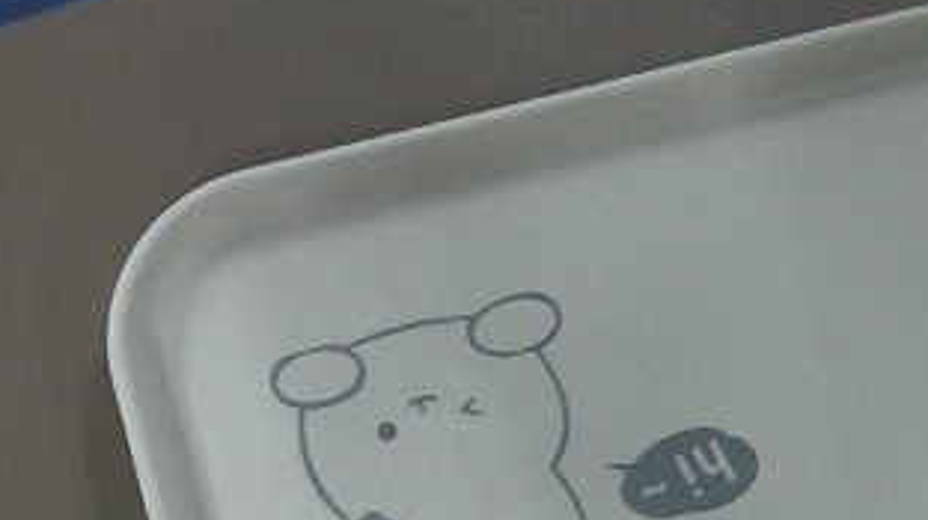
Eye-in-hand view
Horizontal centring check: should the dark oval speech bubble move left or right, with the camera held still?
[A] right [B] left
B
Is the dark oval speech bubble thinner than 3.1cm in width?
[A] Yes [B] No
A
